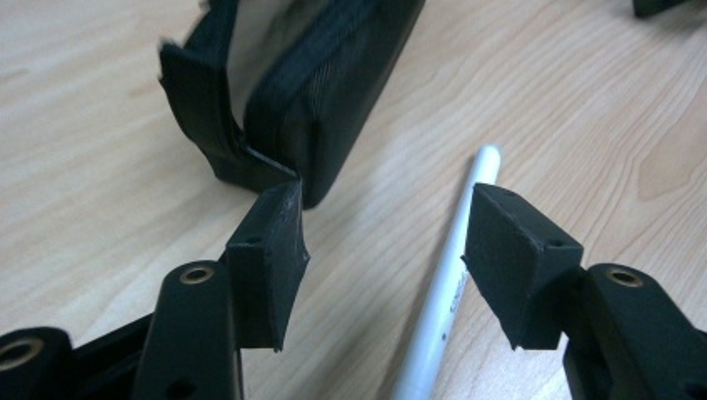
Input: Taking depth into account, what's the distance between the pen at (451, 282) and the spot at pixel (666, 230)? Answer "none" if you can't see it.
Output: The pen at (451, 282) and the spot at pixel (666, 230) are 11.9 cm apart.
